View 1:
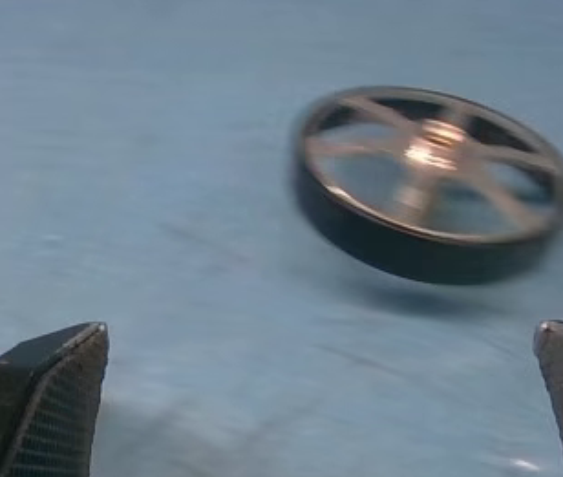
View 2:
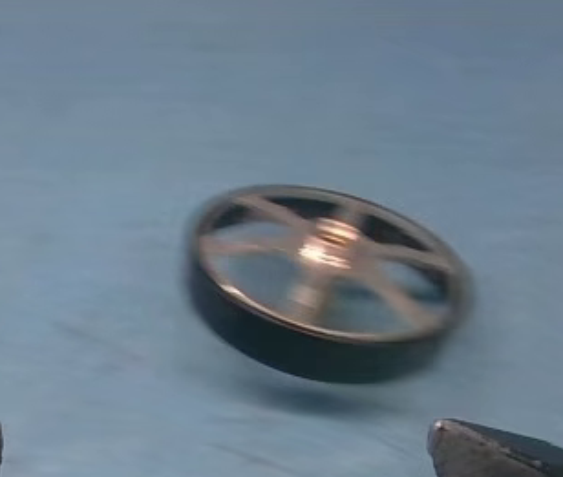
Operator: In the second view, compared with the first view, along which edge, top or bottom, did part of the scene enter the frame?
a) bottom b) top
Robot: b
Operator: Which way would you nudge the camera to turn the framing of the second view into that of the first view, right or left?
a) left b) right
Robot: a
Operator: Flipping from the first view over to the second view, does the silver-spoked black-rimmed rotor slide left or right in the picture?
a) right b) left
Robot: b
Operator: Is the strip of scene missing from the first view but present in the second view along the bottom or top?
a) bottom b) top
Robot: b
